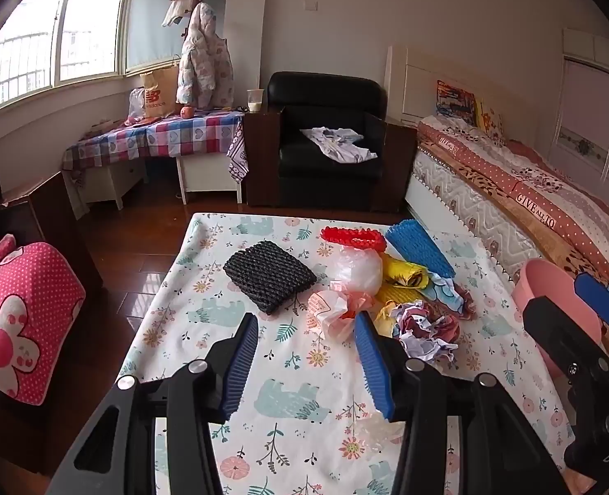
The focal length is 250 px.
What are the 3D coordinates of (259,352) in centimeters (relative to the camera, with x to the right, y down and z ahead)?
(-4.5, 10.3, 23.2)

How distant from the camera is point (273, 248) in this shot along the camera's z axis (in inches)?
13.06

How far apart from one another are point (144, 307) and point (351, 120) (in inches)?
63.49

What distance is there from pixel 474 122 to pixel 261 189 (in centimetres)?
173.5

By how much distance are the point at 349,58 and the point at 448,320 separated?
77.02 inches

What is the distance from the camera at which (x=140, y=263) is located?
101.8cm

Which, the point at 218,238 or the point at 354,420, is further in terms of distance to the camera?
the point at 218,238

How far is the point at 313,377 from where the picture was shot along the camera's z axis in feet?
0.70

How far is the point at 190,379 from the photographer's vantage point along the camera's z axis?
6.8 cm

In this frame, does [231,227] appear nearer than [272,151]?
Yes

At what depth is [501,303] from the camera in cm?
28.7

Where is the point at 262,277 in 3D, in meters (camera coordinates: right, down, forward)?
(-0.048, 0.035, 0.290)

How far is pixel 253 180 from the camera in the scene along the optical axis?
132.3 centimetres

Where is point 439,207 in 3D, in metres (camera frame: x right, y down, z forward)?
(0.643, -0.195, 1.076)

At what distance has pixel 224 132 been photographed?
1.18m

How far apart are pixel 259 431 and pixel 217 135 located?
1324 mm

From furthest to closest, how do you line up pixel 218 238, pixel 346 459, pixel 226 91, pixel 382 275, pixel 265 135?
1. pixel 226 91
2. pixel 265 135
3. pixel 218 238
4. pixel 382 275
5. pixel 346 459

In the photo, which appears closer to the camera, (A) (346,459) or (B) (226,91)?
(A) (346,459)

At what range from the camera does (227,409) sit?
2.58 inches

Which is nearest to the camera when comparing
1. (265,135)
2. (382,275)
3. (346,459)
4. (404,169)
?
(346,459)

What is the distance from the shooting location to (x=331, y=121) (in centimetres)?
153.4

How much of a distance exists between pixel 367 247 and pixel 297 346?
13.2cm
